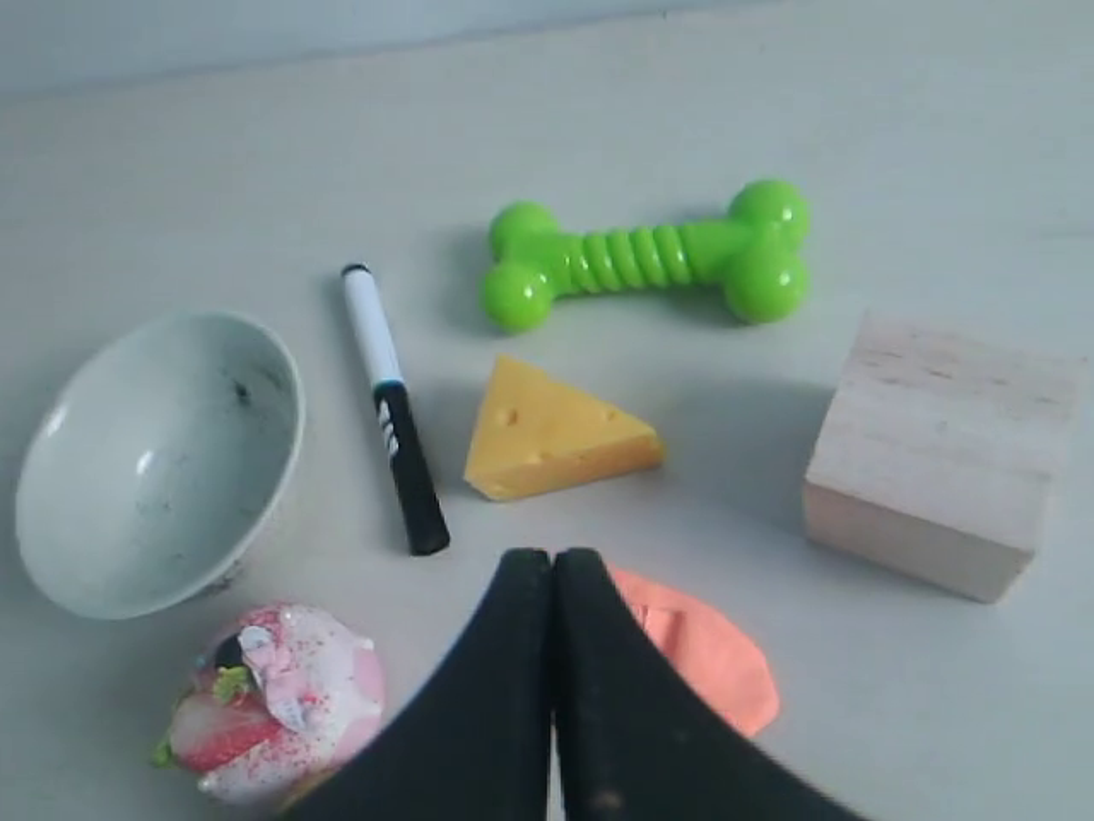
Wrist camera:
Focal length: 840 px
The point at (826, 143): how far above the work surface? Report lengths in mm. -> Approx. 0 millimeters.
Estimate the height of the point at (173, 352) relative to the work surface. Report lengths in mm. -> Approx. 39 millimeters.
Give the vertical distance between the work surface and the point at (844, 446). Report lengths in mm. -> Approx. 61 millimeters.
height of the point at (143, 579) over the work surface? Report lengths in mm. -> Approx. 20 millimeters.
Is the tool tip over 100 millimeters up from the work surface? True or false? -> True.
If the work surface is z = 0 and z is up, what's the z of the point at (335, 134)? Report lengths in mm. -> Approx. 0 millimeters.
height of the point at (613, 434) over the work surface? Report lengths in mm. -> Approx. 32 millimeters.
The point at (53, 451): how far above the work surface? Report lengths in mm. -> Approx. 49 millimeters.
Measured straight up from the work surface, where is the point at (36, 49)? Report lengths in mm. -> Approx. 35 millimeters.
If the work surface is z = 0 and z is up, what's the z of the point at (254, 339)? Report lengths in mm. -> Approx. 46 millimeters.
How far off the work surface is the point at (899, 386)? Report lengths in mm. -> Approx. 61 millimeters.
